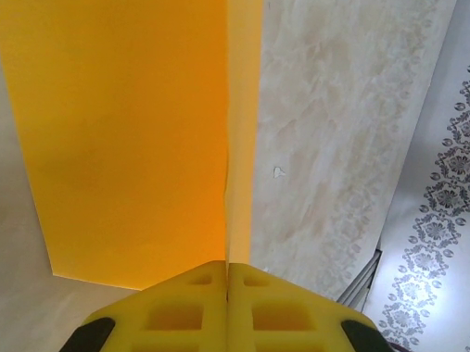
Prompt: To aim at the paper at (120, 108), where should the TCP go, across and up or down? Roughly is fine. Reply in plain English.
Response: Roughly 3 cm left and 4 cm up.

